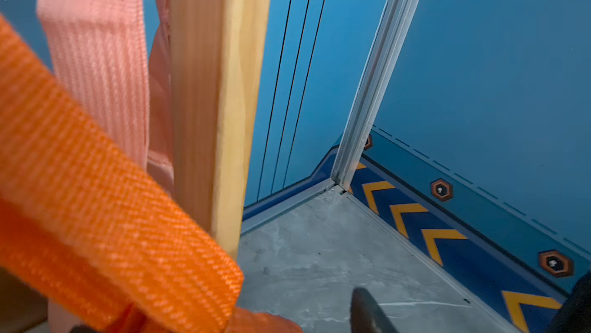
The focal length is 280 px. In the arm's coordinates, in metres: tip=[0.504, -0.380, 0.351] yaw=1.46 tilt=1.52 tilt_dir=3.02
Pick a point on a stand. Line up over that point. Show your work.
Stand: at (575, 329)
Going straight down, the gripper lands: below the picture
Gap right in the picture ≈ 0.381 m
Gap up in the picture ≈ 0.130 m
Picture right, in the arm's axes = (cos(yaw), sin(yaw)) = (cos(1.46), sin(1.46)) = (0.111, 0.994)
Picture up, in the arm's axes = (-sin(yaw), cos(yaw)) = (-0.994, 0.111)
Move = gap right × picture right + gap up × picture up = 0.381 × (0.111, 0.994) + 0.130 × (-0.994, 0.111) = (-0.087, 0.393) m
Target = tip + move = (0.504, -0.380) + (-0.087, 0.393) = (0.417, 0.013) m
Distance to move = √((-0.087)² + 0.393²) = 0.403 m
Lined up to begin with (within 0.02 m)? 0.403 ≥ 0.02, so no
